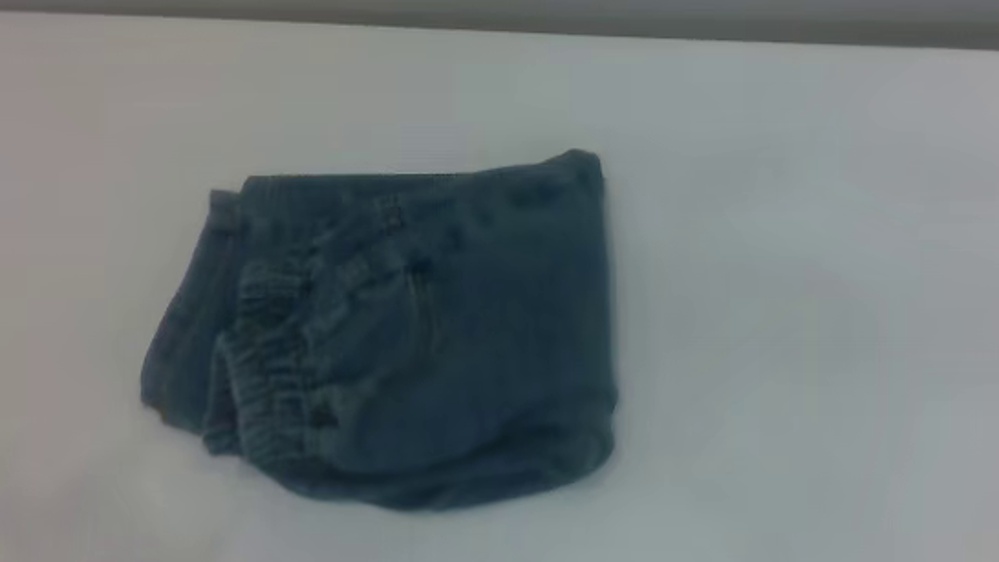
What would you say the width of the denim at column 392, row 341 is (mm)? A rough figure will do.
285 millimeters.
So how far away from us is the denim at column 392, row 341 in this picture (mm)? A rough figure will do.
647 millimeters.
